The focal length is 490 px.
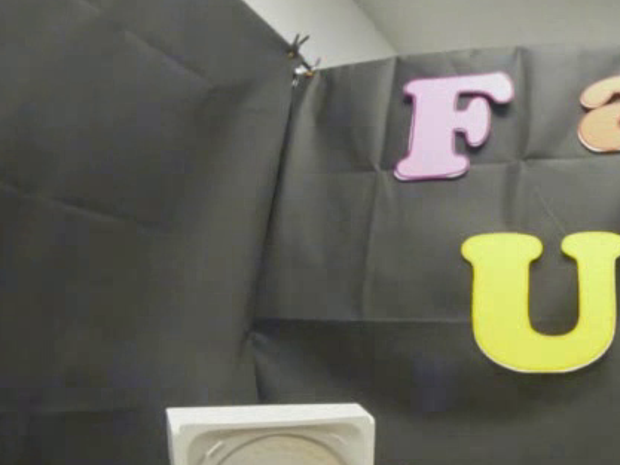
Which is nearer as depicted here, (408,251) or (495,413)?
(495,413)

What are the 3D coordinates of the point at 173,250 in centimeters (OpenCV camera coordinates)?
(-32.1, 3.9, 106.7)

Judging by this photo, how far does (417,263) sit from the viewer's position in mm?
1052

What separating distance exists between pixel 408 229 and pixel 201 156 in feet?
1.826

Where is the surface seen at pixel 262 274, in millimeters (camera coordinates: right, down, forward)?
(-130, 119, 1259)

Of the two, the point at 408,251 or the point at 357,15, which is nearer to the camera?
the point at 408,251

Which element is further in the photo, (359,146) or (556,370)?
(359,146)

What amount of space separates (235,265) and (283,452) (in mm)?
751

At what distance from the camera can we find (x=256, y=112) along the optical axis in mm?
1353

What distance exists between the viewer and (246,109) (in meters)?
1.318

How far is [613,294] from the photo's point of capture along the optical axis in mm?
785

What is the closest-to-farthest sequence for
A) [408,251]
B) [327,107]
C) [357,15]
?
1. [408,251]
2. [327,107]
3. [357,15]

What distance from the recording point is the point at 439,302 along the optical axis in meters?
0.985

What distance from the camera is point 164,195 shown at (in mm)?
1059

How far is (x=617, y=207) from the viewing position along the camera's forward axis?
85.0 cm

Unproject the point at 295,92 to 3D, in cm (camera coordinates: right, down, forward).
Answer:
(-7.9, -50.2, 149.9)

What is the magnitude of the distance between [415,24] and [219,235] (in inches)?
97.58

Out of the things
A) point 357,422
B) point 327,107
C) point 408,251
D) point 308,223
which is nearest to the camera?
point 357,422

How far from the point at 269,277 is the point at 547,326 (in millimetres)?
705

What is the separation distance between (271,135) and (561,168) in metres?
0.833

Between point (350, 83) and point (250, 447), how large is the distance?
1.216 meters

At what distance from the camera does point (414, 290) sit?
3.369 feet

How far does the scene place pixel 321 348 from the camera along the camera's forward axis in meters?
1.093
